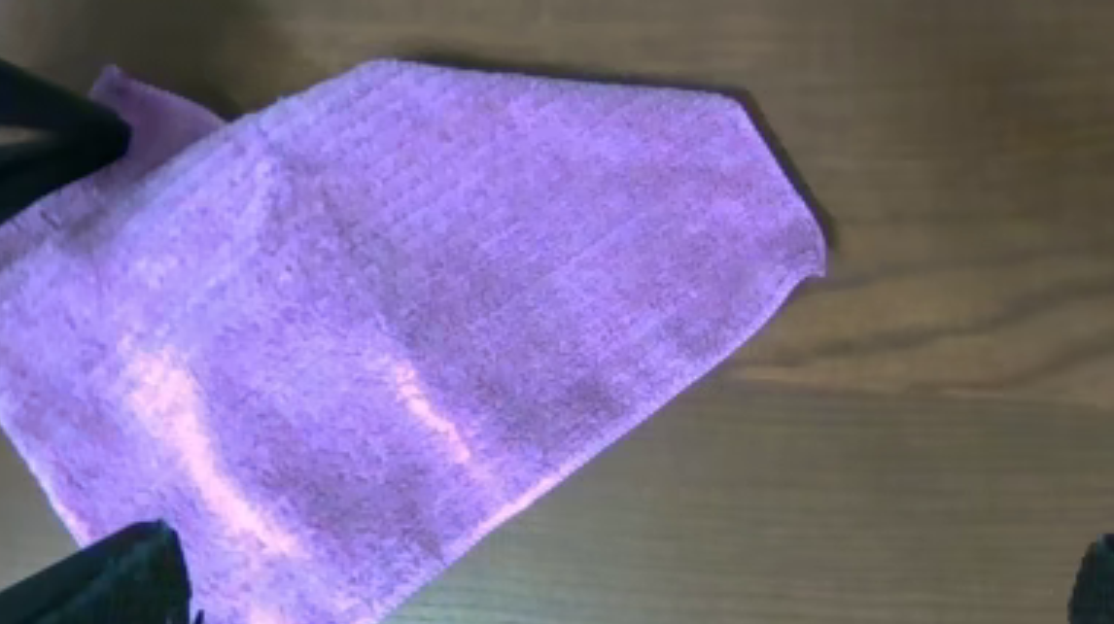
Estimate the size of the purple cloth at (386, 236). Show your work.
Actual size ≈ 24.1 cm
Opposite edges: (49, 494), (585, 85)
Apparent size = sqrt((585 - 49)^2 + (494 - 85)^2) = 674 px
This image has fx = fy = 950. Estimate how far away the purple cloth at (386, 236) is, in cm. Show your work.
Depth = focal length * actual size / apparent size = 950 * 24.1 / 674 = 34.0 cm
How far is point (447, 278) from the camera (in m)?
0.333
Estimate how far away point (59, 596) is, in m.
0.076
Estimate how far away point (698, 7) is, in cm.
37.1
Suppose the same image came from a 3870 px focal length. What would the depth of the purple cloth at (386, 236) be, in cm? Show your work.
Depth = focal length * actual size / apparent size = 3870 * 24.1 / 674 = 138.4 cm
